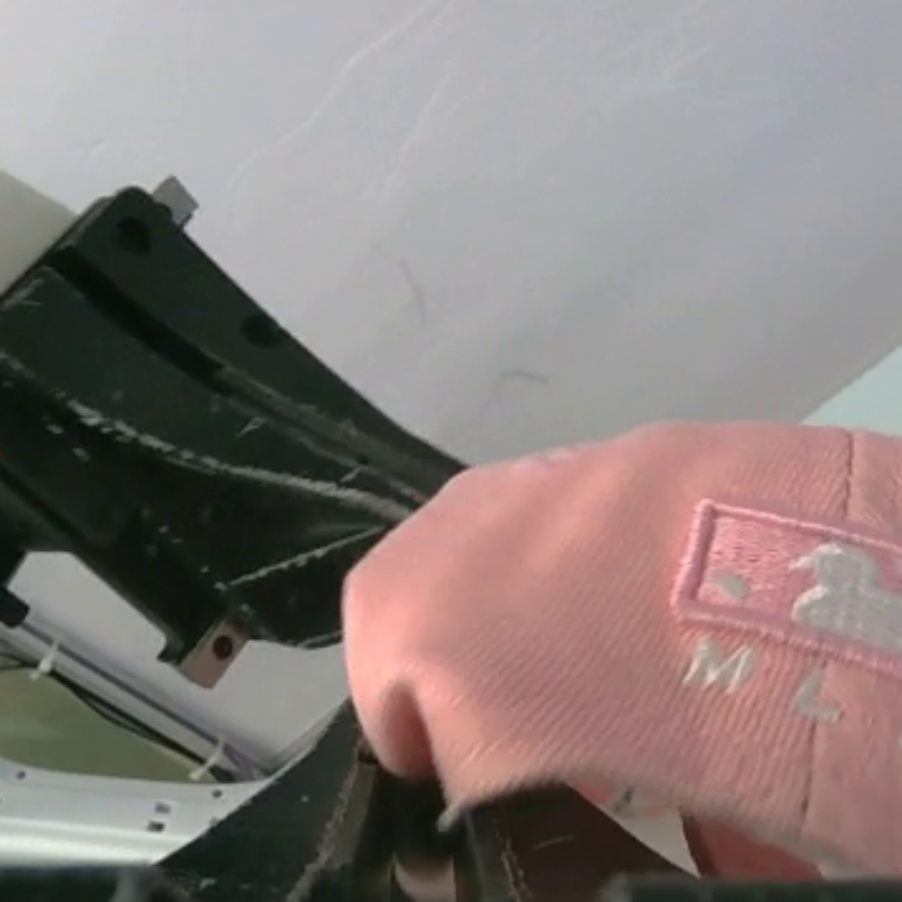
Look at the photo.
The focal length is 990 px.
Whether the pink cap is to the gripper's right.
Yep.
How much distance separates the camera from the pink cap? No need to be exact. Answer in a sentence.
From the viewpoint of this photo, the pink cap is 5 inches away.
